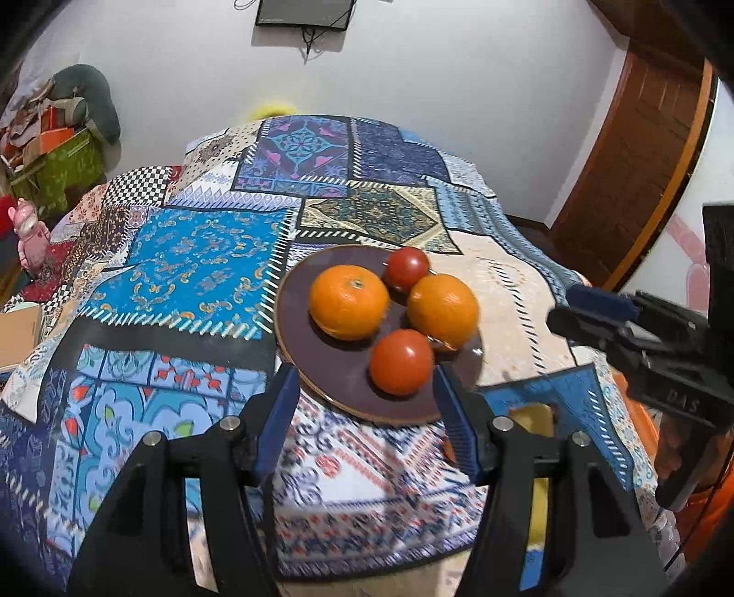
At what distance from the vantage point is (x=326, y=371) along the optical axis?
8.00 inches

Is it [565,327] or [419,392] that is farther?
[419,392]

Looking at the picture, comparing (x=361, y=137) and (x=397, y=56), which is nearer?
(x=361, y=137)

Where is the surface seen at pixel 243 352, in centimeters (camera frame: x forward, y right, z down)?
(20.4, -9.9, 4.3)

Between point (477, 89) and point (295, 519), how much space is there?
173.0 cm

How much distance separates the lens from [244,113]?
40.41 inches

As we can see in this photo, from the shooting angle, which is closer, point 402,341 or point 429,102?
point 402,341

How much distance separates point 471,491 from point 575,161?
2.386 m

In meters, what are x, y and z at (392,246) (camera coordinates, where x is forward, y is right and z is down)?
(0.376, 0.032, -0.068)

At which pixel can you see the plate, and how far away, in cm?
(317, 368), 19.9 cm

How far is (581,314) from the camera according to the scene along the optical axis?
0.398ft

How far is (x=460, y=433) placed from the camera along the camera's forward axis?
7.8cm

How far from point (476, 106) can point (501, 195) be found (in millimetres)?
712

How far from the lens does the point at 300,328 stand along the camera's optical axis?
0.221 metres

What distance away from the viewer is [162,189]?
1.954 feet

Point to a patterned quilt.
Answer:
[193,276]

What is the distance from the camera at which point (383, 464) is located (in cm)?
16.4

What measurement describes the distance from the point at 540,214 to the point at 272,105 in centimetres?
207.9

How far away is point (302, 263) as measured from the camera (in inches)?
10.33
